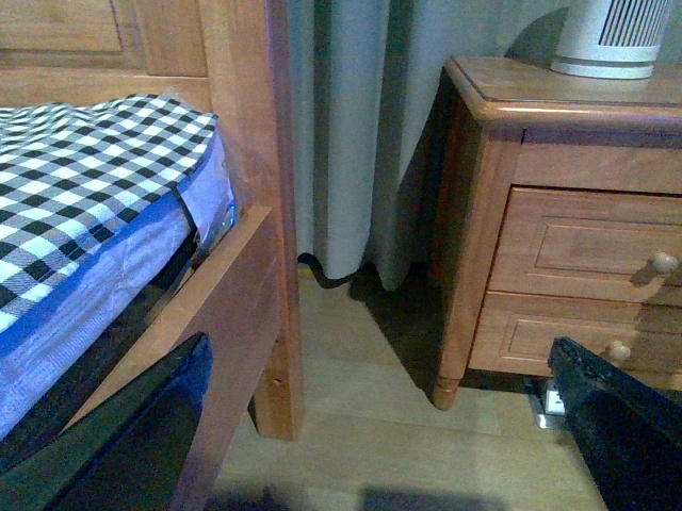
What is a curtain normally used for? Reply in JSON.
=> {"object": "curtain", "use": "covering a window to block light and give privacy"}
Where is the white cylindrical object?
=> It is on top of the wooden cabinet.
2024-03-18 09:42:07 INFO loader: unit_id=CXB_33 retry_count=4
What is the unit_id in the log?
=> The unit_id is CXB_33.
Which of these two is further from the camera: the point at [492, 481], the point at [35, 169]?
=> The point at [492, 481].
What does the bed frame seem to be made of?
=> The bed frame seems to be made of wood.
